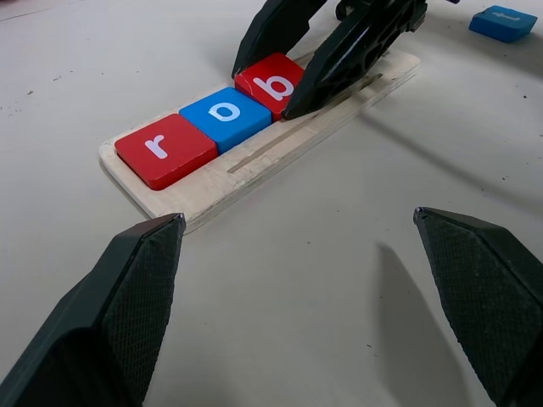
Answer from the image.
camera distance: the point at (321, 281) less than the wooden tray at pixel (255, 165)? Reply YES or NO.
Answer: YES
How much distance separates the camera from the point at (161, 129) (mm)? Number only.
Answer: 144
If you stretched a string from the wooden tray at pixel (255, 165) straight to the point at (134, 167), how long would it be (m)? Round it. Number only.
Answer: 0.05
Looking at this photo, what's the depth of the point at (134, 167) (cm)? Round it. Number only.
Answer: 13
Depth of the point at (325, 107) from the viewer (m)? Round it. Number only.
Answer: 0.16
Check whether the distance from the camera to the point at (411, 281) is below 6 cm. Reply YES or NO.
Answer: NO
